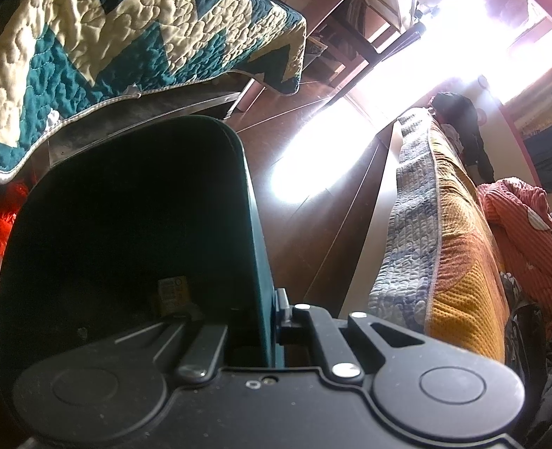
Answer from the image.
How far does point <428, 286> lie from the point of view of this shot (meters)? Answer in JSON.

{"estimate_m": 0.253}

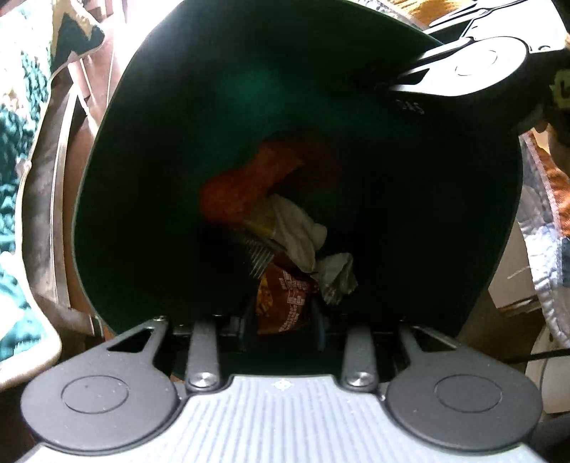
How far does point <79, 329> lie from the point of view of this shot (meters)? Answer in JSON.

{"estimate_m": 0.295}

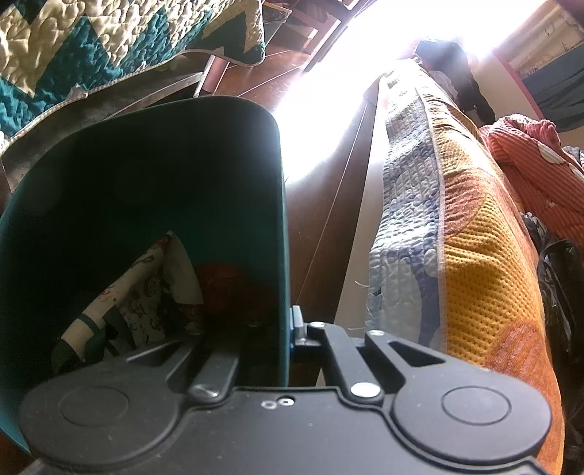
How far does point <476, 193> lie from the point of view of this shot (meters)? Answer in JSON.

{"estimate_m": 0.218}

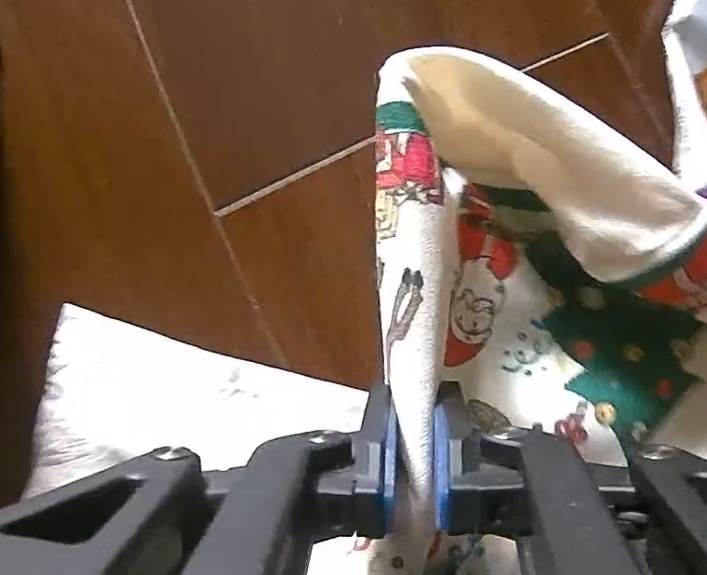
How far does point <30, 148> lie from the point of view of this shot (meters)? Answer in JSON.

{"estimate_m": 0.205}

